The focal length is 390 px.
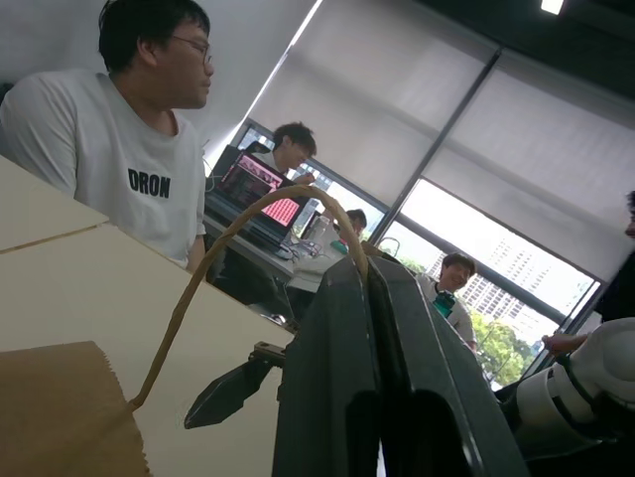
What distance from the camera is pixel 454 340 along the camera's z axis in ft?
0.22

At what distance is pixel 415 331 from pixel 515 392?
354 mm

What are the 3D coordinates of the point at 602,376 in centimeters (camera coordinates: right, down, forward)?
(21.3, 9.8, 28.7)

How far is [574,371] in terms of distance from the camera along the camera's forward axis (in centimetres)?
30.8

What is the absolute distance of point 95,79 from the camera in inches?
32.15

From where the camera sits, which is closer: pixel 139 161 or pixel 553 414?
pixel 553 414

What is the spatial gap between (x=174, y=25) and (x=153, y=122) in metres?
0.22

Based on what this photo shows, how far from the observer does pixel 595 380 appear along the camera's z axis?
0.954ft

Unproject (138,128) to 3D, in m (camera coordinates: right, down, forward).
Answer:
(-0.393, -0.256, 0.870)

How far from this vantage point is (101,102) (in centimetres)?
80.6

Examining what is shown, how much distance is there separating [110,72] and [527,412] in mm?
970

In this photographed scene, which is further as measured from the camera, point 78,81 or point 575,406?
point 78,81

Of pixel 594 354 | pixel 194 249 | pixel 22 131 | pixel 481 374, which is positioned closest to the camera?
pixel 481 374

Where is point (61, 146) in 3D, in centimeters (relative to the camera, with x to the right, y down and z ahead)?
(-48.6, -18.6, 74.8)

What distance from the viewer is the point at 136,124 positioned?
86.4cm

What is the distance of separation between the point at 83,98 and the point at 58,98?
0.05 m

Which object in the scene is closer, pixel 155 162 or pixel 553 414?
pixel 553 414

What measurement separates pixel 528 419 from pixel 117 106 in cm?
89.5

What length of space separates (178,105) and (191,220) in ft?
1.02

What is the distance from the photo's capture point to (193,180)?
1063 mm

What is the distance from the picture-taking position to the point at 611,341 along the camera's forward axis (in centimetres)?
28.9

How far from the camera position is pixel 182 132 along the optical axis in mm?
990

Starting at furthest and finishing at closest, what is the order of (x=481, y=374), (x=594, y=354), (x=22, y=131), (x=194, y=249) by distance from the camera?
(x=194, y=249)
(x=22, y=131)
(x=594, y=354)
(x=481, y=374)
